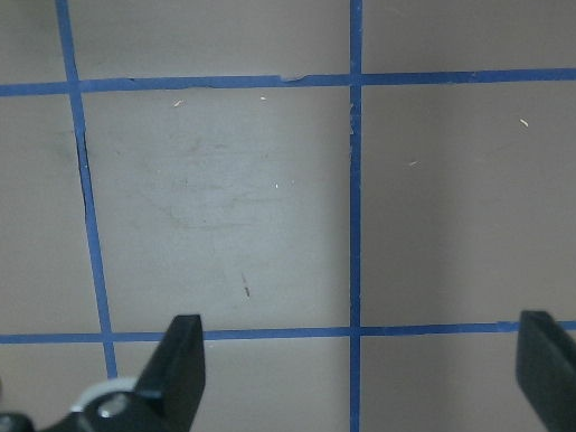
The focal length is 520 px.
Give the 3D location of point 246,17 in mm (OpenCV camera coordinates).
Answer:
(-34, -163, 426)

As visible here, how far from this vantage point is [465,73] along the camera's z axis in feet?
1.409

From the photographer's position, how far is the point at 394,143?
45.1 centimetres

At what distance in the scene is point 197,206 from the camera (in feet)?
1.564

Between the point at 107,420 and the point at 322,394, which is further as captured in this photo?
the point at 322,394

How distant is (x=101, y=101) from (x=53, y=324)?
0.221 metres

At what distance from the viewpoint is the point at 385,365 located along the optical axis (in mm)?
517

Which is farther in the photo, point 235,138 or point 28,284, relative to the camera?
point 28,284

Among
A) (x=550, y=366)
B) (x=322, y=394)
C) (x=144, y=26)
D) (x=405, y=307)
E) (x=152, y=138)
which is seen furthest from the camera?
(x=322, y=394)

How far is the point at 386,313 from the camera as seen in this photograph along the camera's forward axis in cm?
50.0

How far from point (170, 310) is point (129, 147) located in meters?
0.159

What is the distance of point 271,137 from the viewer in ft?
1.490

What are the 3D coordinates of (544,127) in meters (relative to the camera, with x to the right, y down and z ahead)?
(0.223, -0.077, 0.439)

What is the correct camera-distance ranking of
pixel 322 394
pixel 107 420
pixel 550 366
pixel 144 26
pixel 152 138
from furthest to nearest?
pixel 322 394, pixel 152 138, pixel 144 26, pixel 550 366, pixel 107 420

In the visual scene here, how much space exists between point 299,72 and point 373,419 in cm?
35.1

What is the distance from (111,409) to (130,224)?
1.313ft

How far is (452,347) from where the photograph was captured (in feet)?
1.665

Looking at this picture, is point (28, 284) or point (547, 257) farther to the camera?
point (28, 284)

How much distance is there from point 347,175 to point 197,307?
0.190 m

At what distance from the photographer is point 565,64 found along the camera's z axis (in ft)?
1.387

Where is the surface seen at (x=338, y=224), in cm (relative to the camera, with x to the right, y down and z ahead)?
(4.6, 0.8, 47.5)

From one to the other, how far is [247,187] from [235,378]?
7.72 inches

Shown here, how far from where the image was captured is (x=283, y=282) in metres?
0.495
